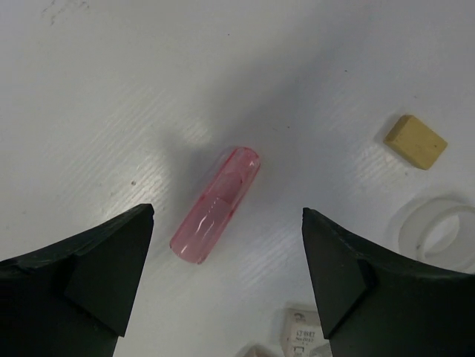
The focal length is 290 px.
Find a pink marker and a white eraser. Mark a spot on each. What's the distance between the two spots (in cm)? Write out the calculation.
Pink marker: at (198, 233), depth ≈ 19.0 cm
White eraser: at (302, 340), depth ≈ 20.6 cm
Difference across the image ≈ 10.7 cm
Depth difference = 20.6 - 19.0 = 1.6 cm
Total distance = √(difference across the image² + depth difference²) = √(10.7² + 1.6²) = 10.8 cm
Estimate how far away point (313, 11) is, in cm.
17.9
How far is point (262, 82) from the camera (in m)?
0.186
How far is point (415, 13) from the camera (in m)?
0.182
